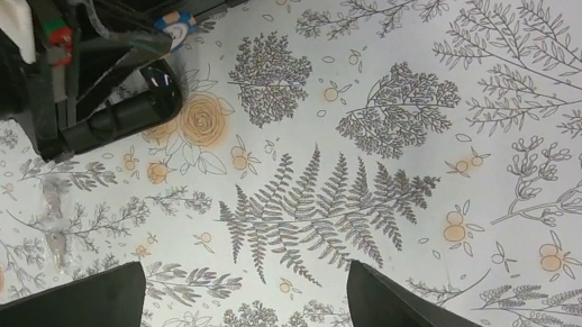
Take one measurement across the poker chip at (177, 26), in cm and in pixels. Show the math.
Real size ≈ 1.8 cm
Endpoints: (168, 33), (193, 17)
Size in pixels = √((193 - 168)² + (33 - 17)²) = 30 px
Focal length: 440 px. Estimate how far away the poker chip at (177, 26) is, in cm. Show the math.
Depth = focal length × real size / size in pixels = 440 × 1.8 / 30 = 26.4 cm
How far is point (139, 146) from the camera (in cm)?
35.5
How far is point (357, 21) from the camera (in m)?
0.280
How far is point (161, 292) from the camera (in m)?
0.376
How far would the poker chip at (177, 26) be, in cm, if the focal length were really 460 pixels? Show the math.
Depth = focal length × real size / size in pixels = 460 × 1.8 / 30 = 27.6 cm
